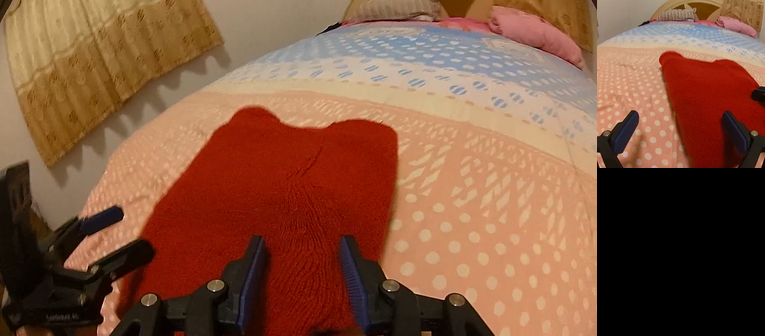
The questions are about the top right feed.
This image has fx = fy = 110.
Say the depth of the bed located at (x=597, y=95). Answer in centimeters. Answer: 18.8 cm
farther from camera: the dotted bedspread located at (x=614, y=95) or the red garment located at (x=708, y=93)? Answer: The dotted bedspread
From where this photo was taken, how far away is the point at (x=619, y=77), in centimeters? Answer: 24.6 cm
